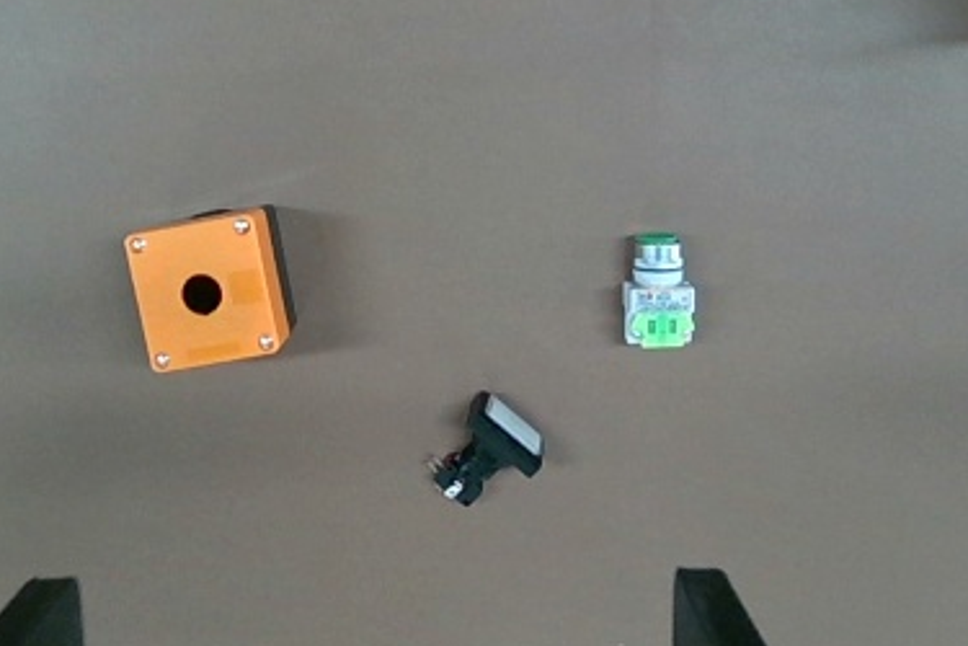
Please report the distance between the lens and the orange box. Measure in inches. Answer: 21.5 inches
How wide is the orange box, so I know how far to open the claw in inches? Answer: 3.2 inches
